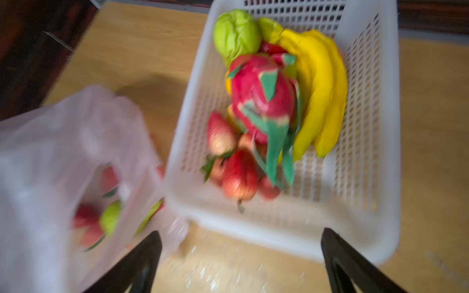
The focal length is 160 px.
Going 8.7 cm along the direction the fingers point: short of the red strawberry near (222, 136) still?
yep
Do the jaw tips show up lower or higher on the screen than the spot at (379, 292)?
The jaw tips are higher in the 2D image.
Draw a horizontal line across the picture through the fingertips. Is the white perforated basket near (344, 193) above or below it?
In the picture, the white perforated basket near (344, 193) is above the fingertips.
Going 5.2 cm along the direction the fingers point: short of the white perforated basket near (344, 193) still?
yep
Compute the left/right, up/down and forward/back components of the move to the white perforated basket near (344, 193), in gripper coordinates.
Move the gripper 0.145 m right, 0.069 m down and 0.108 m forward.
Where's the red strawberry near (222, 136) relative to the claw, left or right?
Pretty sure it's left.
